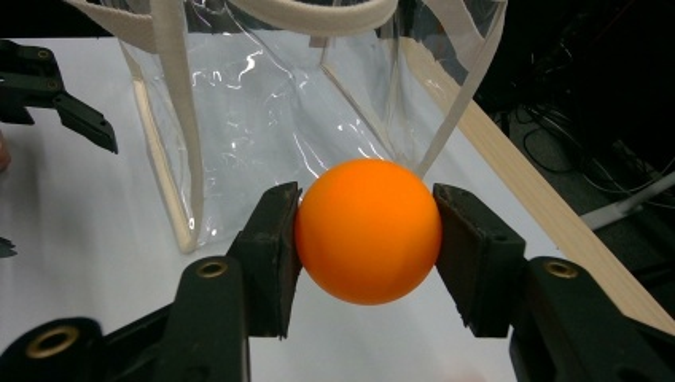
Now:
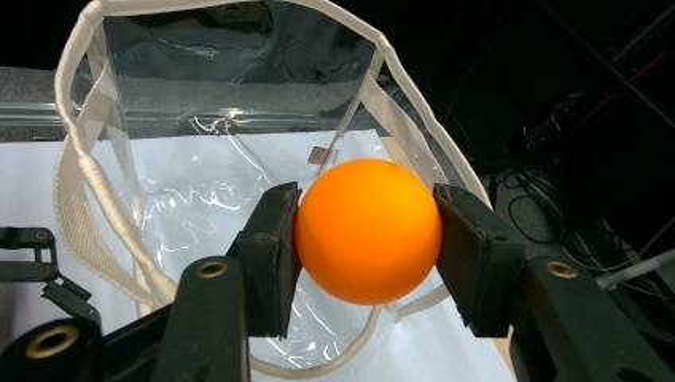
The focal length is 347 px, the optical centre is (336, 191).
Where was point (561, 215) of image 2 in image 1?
[578, 144]
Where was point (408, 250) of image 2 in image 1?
moved
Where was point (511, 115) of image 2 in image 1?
[517, 43]
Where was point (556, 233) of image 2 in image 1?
[574, 162]
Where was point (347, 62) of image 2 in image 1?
out of view
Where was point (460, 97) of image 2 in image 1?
hidden
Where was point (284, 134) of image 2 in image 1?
[283, 28]
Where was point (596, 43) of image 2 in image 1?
out of view
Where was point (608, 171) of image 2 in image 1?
[625, 87]
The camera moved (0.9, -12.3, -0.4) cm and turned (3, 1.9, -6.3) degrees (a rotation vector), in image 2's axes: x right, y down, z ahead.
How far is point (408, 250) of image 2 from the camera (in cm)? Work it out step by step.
In image 1: it moved, so can't triangulate
Depth by eye ≈ 8.5 cm
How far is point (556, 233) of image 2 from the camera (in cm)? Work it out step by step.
In image 1: (574, 162)
Lens distortion: small
With the camera's turn undone = (574, 162) rotated by (-3, -1.9, 6.3) degrees = (558, 206)
Parallax in y = 206 - 233 = -27 px
Pixels from centre = 206 - 191 = 15 px
Depth = (focal length * move down - pixels from centre * move ahead) / parallax = (347 * (-12.3) - 15 * (-0.4)) / (-27) = (-4268.1 - (-6)) / (-27) = -4262.1 / (-27) = 157.9 cm
